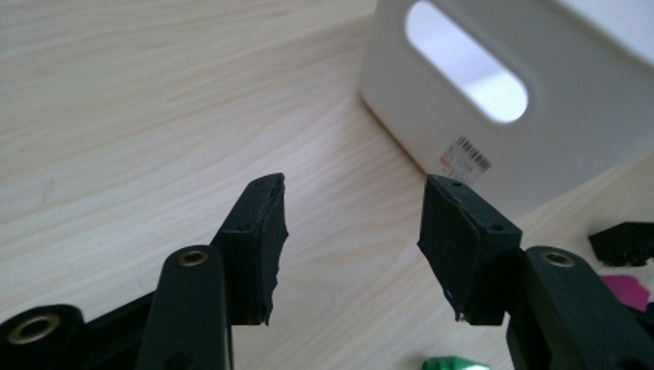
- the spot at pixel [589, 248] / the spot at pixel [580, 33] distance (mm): 189
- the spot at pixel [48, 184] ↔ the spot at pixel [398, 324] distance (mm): 239
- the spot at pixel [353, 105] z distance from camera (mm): 285
